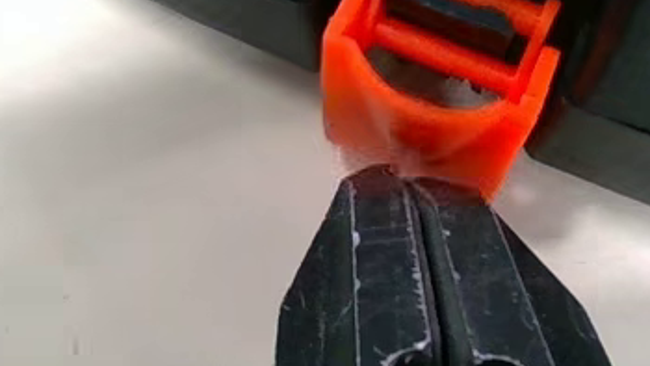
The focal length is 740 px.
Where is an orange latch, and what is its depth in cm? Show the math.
Location: (468, 147)
Edges: (328, 30), (539, 111)
Apparent size = √((539 − 328)² + (111 − 30)²) = 226 px
Real size ≈ 2.6 cm
Depth = focal length × real size / apparent size = 740 × 2.6 / 226 = 8.5 cm
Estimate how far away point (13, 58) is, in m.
0.126
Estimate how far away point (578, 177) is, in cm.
11.3
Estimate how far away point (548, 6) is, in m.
0.084
